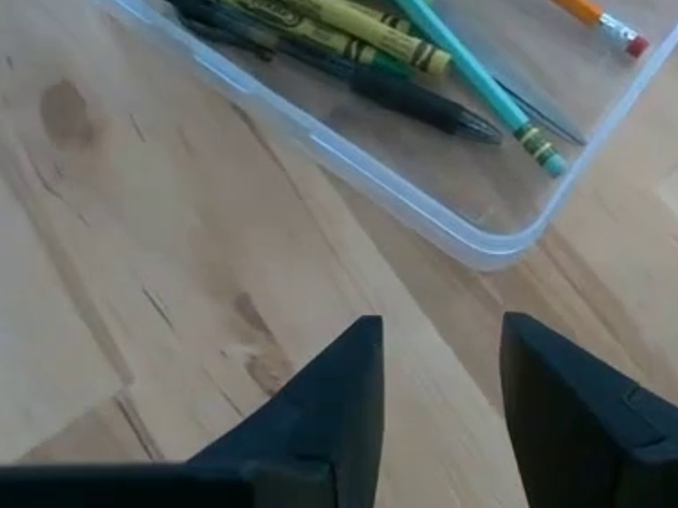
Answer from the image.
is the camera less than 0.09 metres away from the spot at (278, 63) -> No
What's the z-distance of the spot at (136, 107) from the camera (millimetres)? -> 223 millimetres
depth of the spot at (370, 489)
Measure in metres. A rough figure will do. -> 0.08 metres
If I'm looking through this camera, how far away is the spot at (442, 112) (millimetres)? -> 197 millimetres
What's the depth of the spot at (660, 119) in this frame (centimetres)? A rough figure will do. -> 20 centimetres
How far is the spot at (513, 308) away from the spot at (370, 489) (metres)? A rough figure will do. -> 0.12 metres
